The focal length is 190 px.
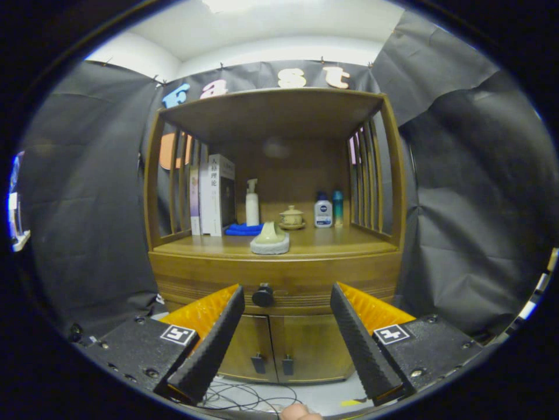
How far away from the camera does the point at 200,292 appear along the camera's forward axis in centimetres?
32.9

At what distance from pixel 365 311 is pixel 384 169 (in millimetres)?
990

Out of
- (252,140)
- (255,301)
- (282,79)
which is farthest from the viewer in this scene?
(282,79)

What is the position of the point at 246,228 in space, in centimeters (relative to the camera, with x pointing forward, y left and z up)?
(53.7, 9.7, -6.3)

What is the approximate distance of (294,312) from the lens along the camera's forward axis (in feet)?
1.043

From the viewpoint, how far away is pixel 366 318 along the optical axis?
83 millimetres

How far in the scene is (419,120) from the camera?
2.258 feet

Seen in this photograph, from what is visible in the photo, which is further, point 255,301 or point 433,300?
point 433,300

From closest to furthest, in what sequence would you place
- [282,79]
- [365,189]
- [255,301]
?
1. [255,301]
2. [365,189]
3. [282,79]

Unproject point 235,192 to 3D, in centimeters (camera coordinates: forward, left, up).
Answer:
(68.2, 16.3, 7.3)

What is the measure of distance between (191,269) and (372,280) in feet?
1.182

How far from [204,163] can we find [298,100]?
13.54 inches

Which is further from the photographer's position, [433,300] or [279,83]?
[279,83]

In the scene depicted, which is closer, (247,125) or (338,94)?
(338,94)

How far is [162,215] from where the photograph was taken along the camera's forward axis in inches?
41.62

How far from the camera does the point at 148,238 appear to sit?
13.61 inches

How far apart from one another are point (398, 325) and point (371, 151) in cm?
49.9

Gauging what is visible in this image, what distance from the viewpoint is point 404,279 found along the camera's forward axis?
832 millimetres

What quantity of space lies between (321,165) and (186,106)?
507 mm

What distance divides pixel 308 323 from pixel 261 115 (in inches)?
23.26

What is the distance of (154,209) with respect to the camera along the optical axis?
0.370 m

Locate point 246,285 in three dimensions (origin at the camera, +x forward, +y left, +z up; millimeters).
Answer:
(323, 63, -162)

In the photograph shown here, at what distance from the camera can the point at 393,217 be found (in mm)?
337
